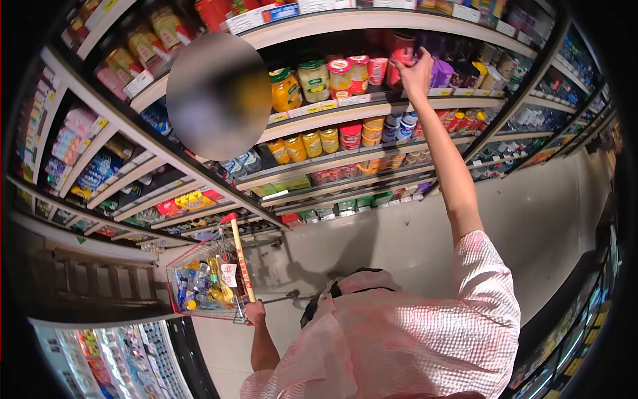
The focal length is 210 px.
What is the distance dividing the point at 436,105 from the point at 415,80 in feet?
0.833

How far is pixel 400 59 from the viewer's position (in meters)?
0.421

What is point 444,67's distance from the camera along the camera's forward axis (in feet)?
1.427

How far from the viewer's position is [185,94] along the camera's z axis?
476 millimetres

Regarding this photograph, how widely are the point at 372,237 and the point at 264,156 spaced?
121.0 cm

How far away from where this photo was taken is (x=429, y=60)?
0.354 metres

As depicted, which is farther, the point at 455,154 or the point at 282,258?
the point at 282,258

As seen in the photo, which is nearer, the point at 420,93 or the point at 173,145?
the point at 420,93

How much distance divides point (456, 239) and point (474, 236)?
6.9 centimetres

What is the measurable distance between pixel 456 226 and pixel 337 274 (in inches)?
57.52

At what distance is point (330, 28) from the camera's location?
0.873 ft

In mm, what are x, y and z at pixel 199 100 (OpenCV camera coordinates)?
(-363, -301, 489)

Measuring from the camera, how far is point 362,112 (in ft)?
1.752

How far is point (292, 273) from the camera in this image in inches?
66.12

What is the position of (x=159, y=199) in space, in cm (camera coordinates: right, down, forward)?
(-77.1, 0.0, 77.0)

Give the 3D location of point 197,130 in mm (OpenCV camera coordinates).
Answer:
(-380, -219, 534)

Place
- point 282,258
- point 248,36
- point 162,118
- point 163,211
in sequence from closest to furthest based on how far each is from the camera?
1. point 248,36
2. point 162,118
3. point 163,211
4. point 282,258

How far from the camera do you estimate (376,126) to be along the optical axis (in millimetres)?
684

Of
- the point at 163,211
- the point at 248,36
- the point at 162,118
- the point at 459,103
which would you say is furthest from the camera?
the point at 163,211

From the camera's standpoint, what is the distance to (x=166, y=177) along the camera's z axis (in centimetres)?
77.3

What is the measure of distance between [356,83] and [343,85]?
0.050 meters

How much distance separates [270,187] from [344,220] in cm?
85.9
